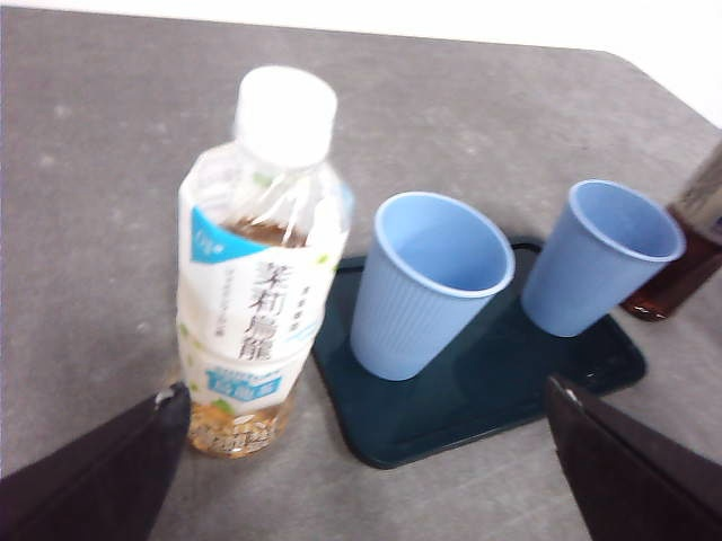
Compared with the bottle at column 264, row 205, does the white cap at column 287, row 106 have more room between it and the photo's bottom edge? yes
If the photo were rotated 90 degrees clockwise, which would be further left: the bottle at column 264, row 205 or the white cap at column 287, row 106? the bottle
